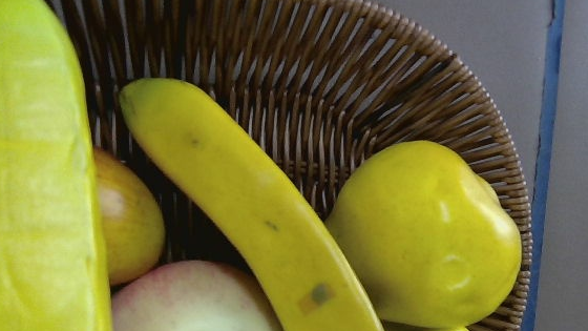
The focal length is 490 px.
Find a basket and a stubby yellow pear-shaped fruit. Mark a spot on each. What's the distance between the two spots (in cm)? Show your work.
Basket: at (330, 78), depth ≈ 20.9 cm
Stubby yellow pear-shaped fruit: at (425, 233), depth ≈ 17.2 cm
Gap across the image ≈ 7.2 cm
Depth gap = 20.9 − 17.2 = 3.7 cm
Total distance = √(gap across the image² + depth gap²) = √(7.2² + 3.7²) = 8.1 cm
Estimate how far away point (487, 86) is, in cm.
25.3
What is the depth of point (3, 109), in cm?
11.8
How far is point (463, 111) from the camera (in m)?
0.210
